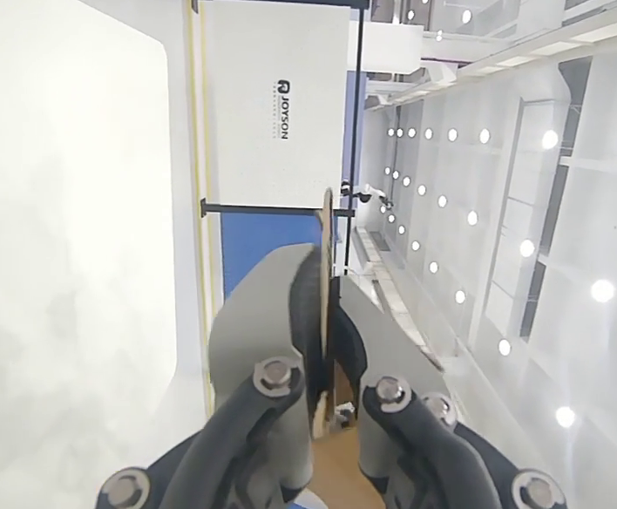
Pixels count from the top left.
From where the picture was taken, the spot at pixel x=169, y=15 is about 8 feet away.
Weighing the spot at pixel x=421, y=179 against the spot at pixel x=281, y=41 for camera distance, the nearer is the spot at pixel x=281, y=41.
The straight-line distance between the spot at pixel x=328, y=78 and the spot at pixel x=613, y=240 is 13 feet.
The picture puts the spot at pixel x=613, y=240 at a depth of 15 feet.
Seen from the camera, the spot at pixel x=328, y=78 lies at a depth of 10 feet.
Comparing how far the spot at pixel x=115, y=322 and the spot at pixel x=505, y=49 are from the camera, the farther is the spot at pixel x=505, y=49.
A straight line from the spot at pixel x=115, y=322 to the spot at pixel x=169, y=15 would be 8 feet long.
